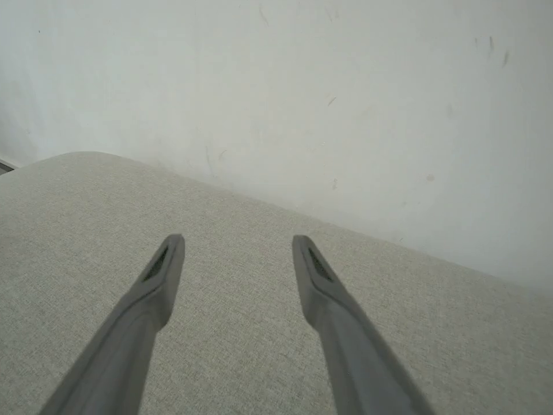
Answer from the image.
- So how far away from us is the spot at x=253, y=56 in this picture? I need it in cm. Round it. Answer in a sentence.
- The depth of the spot at x=253, y=56 is 43 centimetres.
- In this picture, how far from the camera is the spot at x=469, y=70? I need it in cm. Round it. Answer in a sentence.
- In this image, the depth of the spot at x=469, y=70 is roughly 33 centimetres.
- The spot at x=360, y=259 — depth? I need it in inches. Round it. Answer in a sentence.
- The spot at x=360, y=259 is at a depth of 13 inches.
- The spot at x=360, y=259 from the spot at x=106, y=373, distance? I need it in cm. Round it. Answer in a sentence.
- distance from the spot at x=360, y=259 to the spot at x=106, y=373 is roughly 29 centimetres
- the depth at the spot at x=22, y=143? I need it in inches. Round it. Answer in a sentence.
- The spot at x=22, y=143 lies at roughly 39 inches from the camera.
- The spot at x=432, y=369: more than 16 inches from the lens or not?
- no
